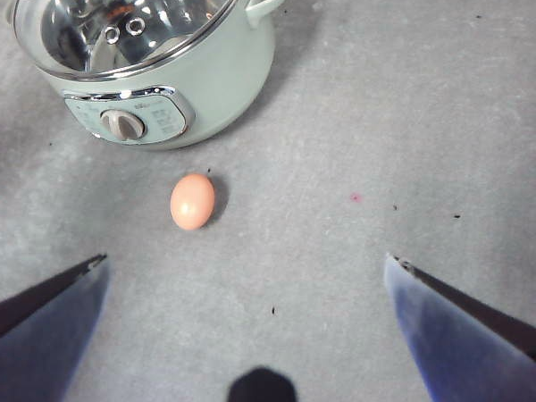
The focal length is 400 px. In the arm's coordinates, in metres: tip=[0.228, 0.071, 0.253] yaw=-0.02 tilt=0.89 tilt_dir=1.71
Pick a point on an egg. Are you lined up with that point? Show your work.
Egg: pixel (192, 202)
Where the gripper would land if lowered straight down: (308, 354)
Error right in the picture ≈ -0.100 m
Error up in the picture ≈ 0.132 m
Picture right, in the arm's axes = (cos(yaw), sin(yaw)) = (cos(-0.02), sin(-0.02)) = (1.000, -0.020)
Picture up, in the arm's axes = (-sin(yaw), cos(yaw)) = (0.020, 1.000)
Move = error right × picture right + error up × picture up = -0.100 × (1.000, -0.020) + 0.132 × (0.020, 1.000) = (-0.097, 0.134) m
Target = tip + move = (0.228, 0.071) + (-0.097, 0.134) = (0.131, 0.205) m
Distance to move = √((-0.097)² + 0.134²) = 0.165 m
Lined up (within 0.02 m)? 0.165 ≥ 0.02, so no
